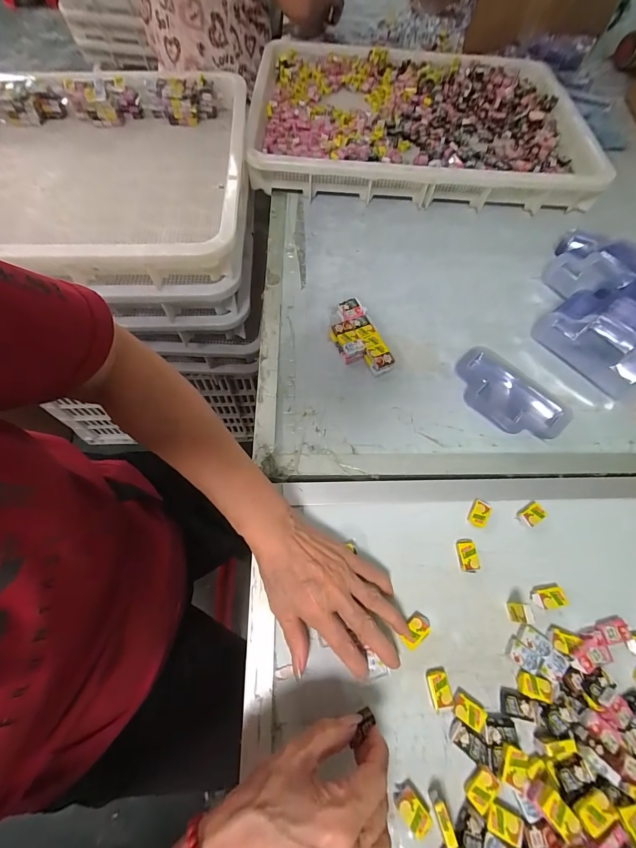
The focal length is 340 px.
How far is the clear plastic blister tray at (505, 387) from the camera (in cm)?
42.4
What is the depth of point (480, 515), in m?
0.356
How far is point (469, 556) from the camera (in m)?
0.341
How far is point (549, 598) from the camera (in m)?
0.321
